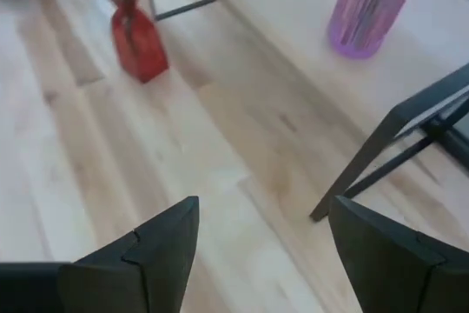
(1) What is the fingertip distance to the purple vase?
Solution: 16.2 centimetres
